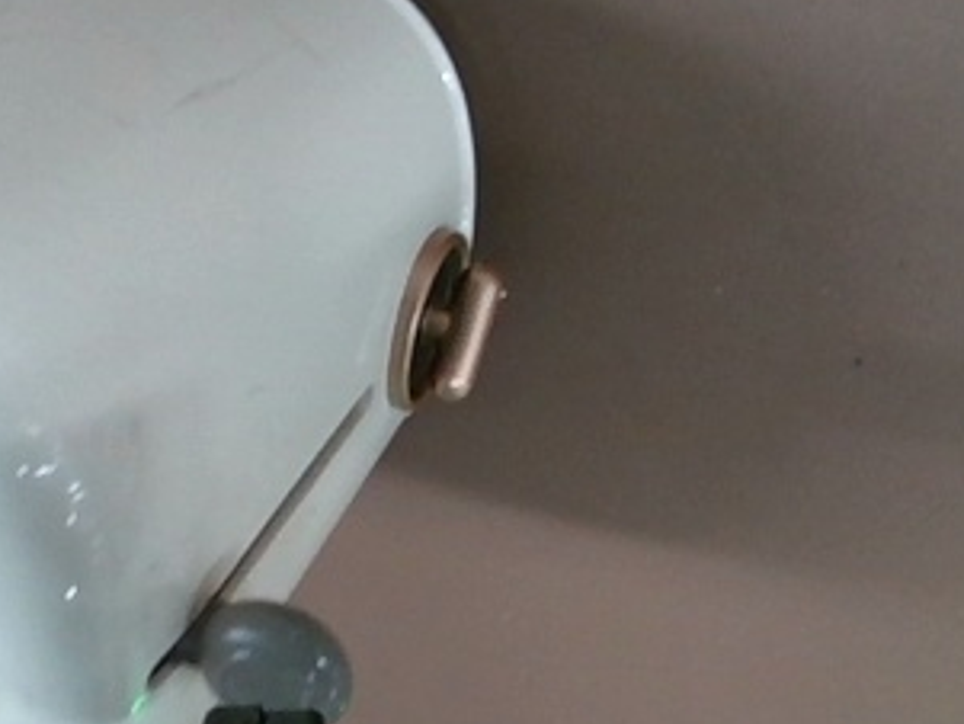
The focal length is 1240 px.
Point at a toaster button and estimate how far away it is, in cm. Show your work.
Position in the image: (273, 664)
Edge pixels: (204, 647), (350, 669)
Span in pixels = sqrt((350 - 204)^2 + (669 - 647)^2) = 148 px
True span: about 2.2 cm
Depth = focal length * true span / span in pixels = 1240 * 2.2 / 148 = 18.4 cm
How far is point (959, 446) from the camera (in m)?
0.275
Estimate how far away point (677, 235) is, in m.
0.276
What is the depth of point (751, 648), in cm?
33.0
